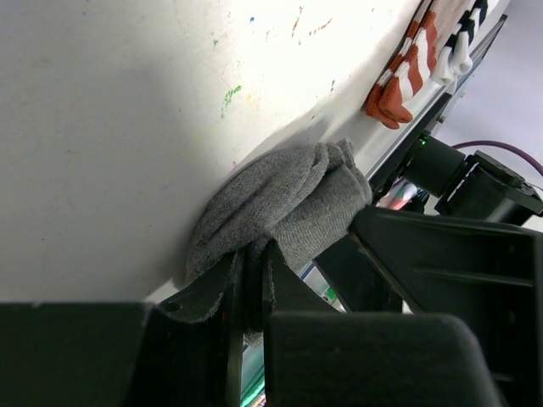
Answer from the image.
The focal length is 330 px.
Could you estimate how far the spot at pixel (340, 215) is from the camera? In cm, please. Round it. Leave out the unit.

14

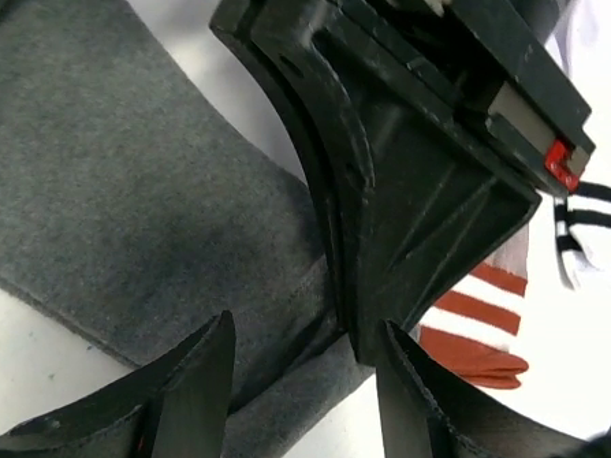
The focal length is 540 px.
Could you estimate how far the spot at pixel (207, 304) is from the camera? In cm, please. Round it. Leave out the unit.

18

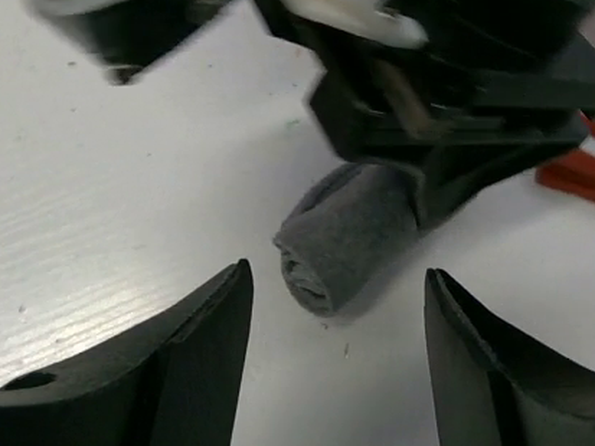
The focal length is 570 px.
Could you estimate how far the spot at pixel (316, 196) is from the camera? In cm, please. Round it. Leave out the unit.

24

